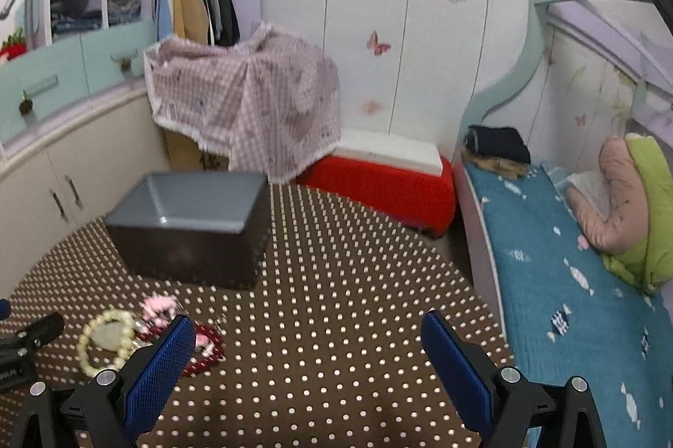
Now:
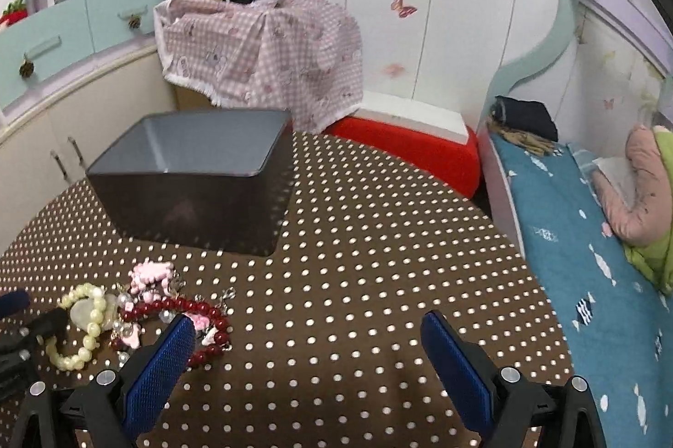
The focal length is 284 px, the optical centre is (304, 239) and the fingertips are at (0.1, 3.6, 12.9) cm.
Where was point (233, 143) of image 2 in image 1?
[221, 202]
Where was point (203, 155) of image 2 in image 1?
[197, 211]
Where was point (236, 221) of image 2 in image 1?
[225, 263]
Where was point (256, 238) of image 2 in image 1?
[242, 276]
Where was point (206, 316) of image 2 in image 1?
[205, 335]
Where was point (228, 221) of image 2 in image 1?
[219, 263]
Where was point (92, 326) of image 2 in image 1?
[123, 349]
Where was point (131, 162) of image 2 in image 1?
[138, 215]
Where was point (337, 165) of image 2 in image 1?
[307, 213]
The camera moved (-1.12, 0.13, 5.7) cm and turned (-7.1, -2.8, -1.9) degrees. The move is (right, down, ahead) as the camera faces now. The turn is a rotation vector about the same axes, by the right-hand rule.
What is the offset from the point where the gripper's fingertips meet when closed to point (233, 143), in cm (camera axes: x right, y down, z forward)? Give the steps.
Same point in image 1: (221, 202)
Lens distortion: too large to triangulate
Depth ≈ 17.1 cm
Right of the camera ≈ -4.6 cm
Down from the camera ≈ -6.2 cm
Offset = (right, down, depth) − fingertips = (-4.6, -6.2, 17.1) − (0.1, 3.6, 12.9) = (-4.7, -9.8, 4.2) cm
If I closed now, would that point be between the fingertips? no
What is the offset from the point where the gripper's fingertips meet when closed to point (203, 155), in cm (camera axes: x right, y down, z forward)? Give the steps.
Same point in image 1: (197, 211)
Lens distortion: too large to triangulate
Depth ≈ 16.3 cm
Right of the camera ≈ -6.2 cm
Down from the camera ≈ -5.2 cm
Offset = (right, down, depth) − fingertips = (-6.2, -5.2, 16.3) − (0.1, 3.6, 12.9) = (-6.3, -8.8, 3.4) cm
If I closed now, would that point be between the fingertips? no
